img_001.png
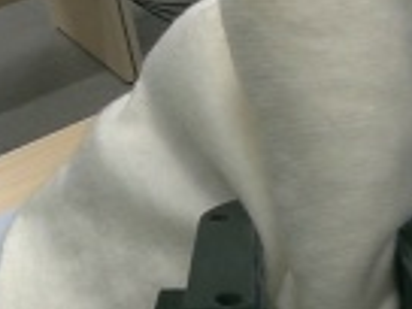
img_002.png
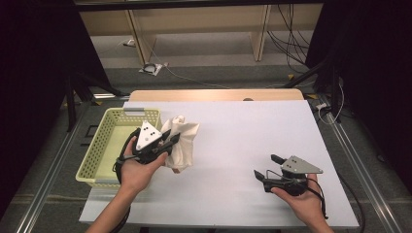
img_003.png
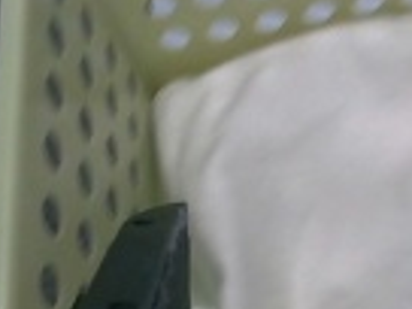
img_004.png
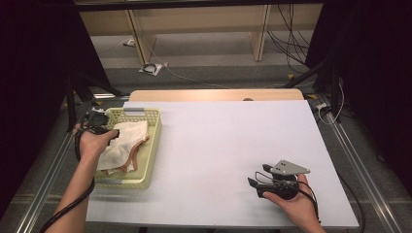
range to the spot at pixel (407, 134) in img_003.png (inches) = 7.3
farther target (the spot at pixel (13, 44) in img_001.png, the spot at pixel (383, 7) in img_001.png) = spot at pixel (13, 44) in img_001.png
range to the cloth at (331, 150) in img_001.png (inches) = 3.4
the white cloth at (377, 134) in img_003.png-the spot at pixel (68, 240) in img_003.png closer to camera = spot at pixel (68, 240) in img_003.png
